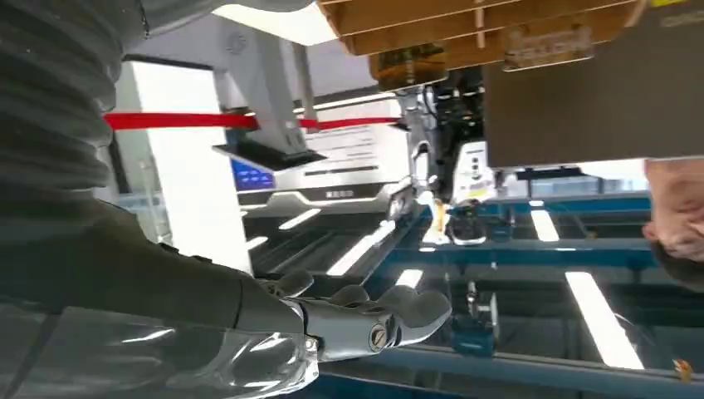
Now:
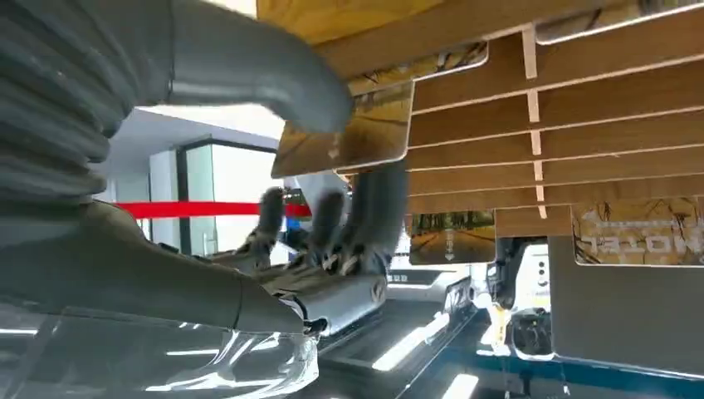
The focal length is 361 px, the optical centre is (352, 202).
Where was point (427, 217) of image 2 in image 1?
[389, 54]
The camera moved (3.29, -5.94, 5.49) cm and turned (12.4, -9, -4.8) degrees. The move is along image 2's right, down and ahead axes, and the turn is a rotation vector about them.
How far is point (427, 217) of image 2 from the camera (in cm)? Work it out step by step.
In image 1: (389, 54)
Lens distortion: small
Corrected for the turn = (389, 54) rotated by (-12.4, 9, 4.8) degrees = (453, 142)
Shift in y = 142 - 217 = -75 px
Pixels from centre = 142 - 202 = -60 px
Depth = (focal length * move down - pixels from centre * move ahead) / shift = (361 * (-5.94) - (-60) * 5.49) / (-75) = (-2144.34 - (-329.4)) / (-75) = -1814.94 / (-75) = 24.2 cm
